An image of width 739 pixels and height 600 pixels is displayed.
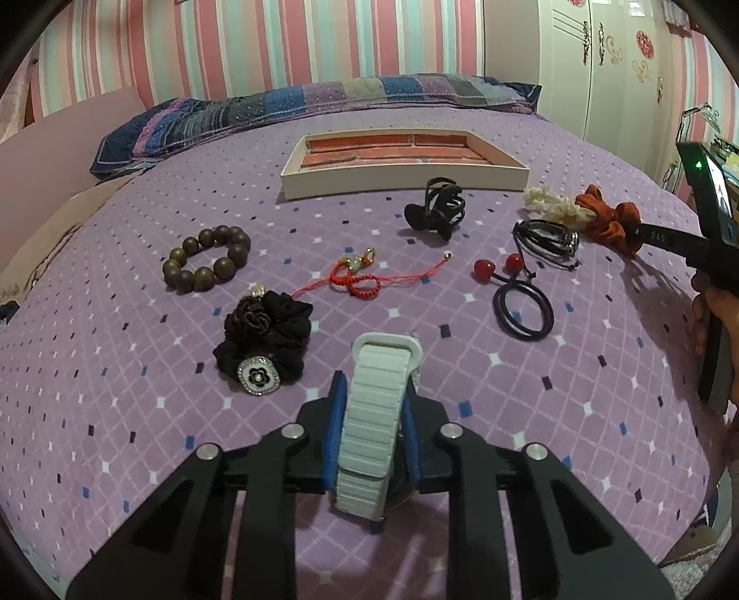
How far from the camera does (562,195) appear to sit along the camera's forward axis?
13.09 inches

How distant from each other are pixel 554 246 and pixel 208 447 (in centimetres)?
27.3

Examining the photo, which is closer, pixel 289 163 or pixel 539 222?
pixel 539 222

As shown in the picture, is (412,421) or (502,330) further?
(502,330)

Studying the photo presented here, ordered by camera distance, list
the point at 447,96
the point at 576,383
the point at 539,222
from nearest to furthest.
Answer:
the point at 576,383 < the point at 539,222 < the point at 447,96

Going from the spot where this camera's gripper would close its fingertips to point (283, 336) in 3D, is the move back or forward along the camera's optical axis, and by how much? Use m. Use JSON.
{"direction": "forward", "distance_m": 0.023}

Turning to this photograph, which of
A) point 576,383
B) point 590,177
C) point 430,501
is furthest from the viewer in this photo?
point 590,177

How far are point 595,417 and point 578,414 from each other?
0.046ft

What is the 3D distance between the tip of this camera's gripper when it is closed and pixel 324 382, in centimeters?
3.4

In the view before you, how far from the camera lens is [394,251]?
0.768 feet

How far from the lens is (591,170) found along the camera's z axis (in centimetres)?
44.2

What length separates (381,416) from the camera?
98 mm

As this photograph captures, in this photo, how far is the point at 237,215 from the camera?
0.32 metres

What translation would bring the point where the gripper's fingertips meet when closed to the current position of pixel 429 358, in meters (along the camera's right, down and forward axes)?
(0.034, -0.003, 0.026)

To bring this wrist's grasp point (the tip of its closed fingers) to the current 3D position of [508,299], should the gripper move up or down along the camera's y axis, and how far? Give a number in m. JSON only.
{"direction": "up", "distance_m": 0.037}

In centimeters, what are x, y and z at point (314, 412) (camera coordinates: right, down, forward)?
(-1.9, 3.8, 9.1)

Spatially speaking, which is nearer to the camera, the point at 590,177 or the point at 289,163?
the point at 289,163

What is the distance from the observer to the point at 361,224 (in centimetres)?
27.0

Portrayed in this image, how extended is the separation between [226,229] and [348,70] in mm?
1675

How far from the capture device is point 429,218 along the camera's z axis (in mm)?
232

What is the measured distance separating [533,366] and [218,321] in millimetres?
215

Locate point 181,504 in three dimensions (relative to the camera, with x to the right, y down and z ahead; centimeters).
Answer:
(-5.0, 5.3, 4.8)

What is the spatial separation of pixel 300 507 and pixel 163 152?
4.539 feet

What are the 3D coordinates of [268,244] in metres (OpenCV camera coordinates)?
(-0.098, -0.057, 0.260)

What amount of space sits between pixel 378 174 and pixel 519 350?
0.846 ft

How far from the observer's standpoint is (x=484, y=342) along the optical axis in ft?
0.53

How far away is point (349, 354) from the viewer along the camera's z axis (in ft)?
0.53
